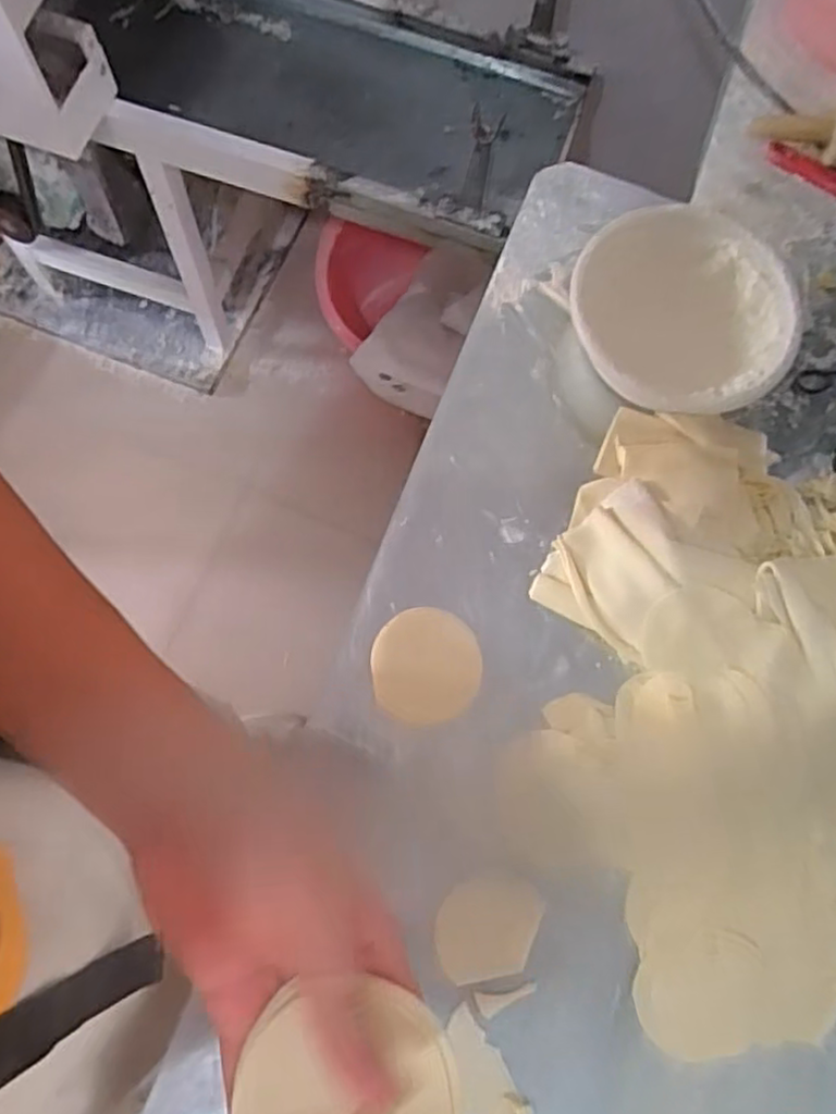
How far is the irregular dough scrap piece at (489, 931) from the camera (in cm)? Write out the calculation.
Opposite edges: (487, 875), (487, 983)
True size ≈ 7.9 cm
Size in pixels = 983 - 875 = 108 px
Focal length ≈ 740 px
Depth = focal length * true size / size in pixels = 740 * 7.9 / 108 = 54.1 cm
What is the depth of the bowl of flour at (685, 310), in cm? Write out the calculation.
Opposite edges: (569, 308), (800, 310)
True size ≈ 20.1 cm
Size in pixels = sqrt((800 - 569)^2 + (310 - 308)^2) = 231 px
Depth = focal length * true size / size in pixels = 740 * 20.1 / 231 = 64.4 cm
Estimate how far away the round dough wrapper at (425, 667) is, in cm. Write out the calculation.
Opposite edges: (424, 607), (424, 728)
True size ≈ 9.5 cm
Size in pixels = 728 - 607 = 121 px
Depth = focal length * true size / size in pixels = 740 * 9.5 / 121 = 58.1 cm
